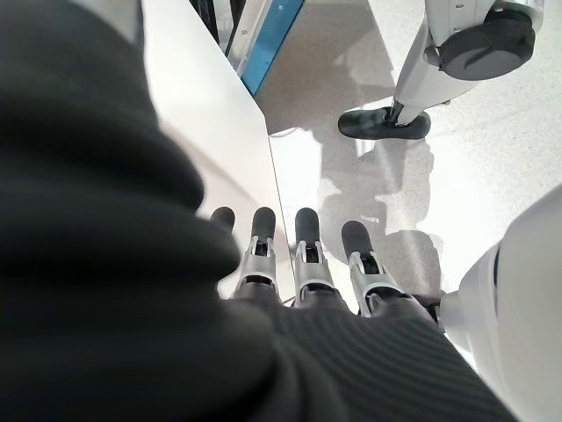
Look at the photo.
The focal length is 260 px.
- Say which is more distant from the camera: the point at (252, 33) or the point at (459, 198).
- the point at (459, 198)
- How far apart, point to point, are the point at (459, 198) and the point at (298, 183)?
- approximately 29.4 centimeters
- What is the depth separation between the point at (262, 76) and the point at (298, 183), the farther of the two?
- approximately 10.9 centimeters
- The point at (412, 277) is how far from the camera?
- approximately 45.9 centimeters
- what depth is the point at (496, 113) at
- approximately 48.5 centimeters
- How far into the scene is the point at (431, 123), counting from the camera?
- approximately 51.0 centimeters
